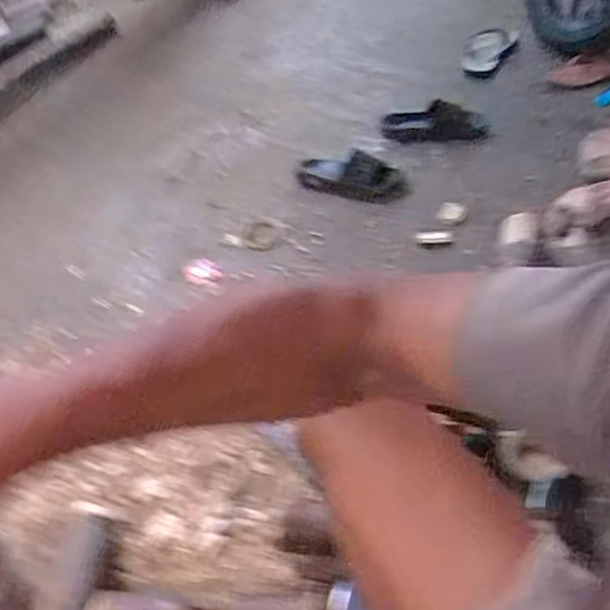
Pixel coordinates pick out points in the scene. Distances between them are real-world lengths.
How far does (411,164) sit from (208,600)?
3.312ft

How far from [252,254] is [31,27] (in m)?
1.676

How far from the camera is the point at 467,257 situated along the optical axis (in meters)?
1.271

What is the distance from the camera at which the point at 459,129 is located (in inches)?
58.28

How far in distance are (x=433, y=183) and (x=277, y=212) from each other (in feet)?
1.196

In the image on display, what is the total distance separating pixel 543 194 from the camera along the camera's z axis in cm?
138.8

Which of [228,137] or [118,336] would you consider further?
[228,137]

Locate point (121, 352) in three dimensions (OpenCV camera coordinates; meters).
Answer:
(-0.355, 0.091, 1.231)

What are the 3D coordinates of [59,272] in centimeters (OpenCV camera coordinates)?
(-50.1, -6.6, 130.0)

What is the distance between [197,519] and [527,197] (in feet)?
3.122

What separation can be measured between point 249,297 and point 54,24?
5.299 feet

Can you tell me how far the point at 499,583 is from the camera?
0.516 meters

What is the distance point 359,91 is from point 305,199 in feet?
1.699

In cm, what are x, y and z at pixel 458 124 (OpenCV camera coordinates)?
(35.7, -42.1, 148.5)

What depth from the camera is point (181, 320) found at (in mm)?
1245

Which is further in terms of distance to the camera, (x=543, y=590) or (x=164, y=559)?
(x=164, y=559)

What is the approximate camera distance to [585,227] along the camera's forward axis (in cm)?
119.1

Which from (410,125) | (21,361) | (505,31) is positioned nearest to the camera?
(21,361)

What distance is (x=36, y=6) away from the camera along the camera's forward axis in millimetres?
2259

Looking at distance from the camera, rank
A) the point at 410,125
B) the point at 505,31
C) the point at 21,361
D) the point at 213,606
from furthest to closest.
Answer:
the point at 505,31
the point at 410,125
the point at 21,361
the point at 213,606

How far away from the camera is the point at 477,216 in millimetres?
1307

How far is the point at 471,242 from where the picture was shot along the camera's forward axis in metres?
1.266

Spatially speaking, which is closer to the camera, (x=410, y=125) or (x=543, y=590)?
(x=543, y=590)
